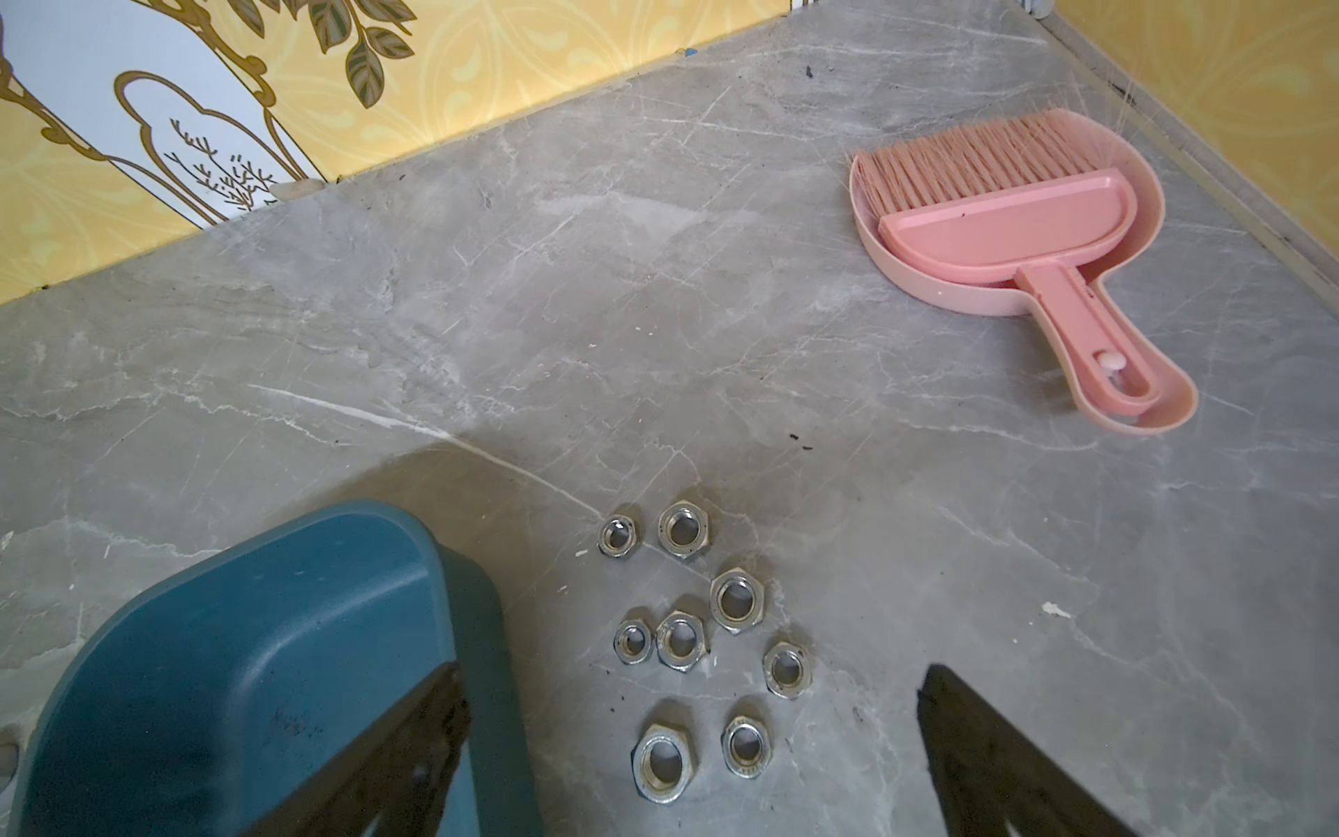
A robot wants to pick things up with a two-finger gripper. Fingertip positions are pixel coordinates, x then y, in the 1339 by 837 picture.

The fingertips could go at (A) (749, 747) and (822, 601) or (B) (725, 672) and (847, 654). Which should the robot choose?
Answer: B

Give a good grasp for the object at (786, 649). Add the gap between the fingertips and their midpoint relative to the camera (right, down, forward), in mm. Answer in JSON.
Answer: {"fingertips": [[732, 656], [843, 687]], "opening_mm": 47, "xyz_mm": [44, 100, 201]}

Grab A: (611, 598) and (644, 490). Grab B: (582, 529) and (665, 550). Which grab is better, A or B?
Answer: A

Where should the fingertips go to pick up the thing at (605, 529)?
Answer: [[614, 604], [630, 481]]

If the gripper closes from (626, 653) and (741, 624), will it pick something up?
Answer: No

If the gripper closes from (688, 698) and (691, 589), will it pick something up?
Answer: Yes

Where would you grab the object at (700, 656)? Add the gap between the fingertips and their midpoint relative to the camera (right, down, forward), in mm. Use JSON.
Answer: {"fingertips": [[667, 597], [702, 687]], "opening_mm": 38, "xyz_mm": [1, 92, 211]}

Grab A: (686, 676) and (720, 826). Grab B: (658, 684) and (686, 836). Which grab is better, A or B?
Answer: B

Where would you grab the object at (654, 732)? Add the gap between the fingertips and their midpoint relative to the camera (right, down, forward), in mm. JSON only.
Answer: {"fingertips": [[653, 694], [681, 826]], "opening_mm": 44, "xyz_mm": [-7, 129, 194]}

